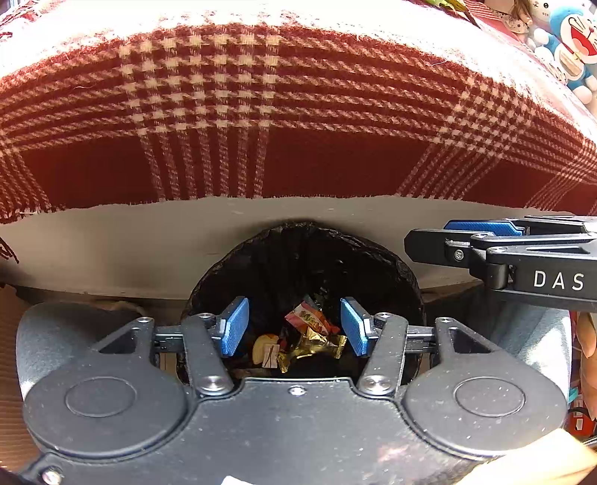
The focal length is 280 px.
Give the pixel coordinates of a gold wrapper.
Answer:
(317, 343)

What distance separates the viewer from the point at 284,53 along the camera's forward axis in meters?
0.12

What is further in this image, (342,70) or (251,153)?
(251,153)

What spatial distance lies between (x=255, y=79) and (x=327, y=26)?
4.9cm

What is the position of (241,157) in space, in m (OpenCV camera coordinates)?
(-0.038, -0.054, 0.188)

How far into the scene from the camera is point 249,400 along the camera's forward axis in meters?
0.05

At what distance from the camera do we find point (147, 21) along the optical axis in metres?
0.10

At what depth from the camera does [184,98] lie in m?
0.14

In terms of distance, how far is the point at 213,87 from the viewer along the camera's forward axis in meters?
0.14

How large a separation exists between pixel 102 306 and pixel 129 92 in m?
0.64

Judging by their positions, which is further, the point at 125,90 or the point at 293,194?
the point at 293,194

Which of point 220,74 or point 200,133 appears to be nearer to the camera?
point 220,74

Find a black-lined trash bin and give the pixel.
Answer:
[395, 261]

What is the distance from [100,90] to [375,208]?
12.71 inches

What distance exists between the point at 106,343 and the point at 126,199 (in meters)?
0.17

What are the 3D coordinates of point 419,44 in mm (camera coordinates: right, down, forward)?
(73, -113, 125)

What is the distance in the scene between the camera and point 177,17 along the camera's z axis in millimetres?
101

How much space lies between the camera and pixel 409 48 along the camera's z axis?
0.12 metres

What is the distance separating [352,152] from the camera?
0.636 ft

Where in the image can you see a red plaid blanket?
[298, 111]
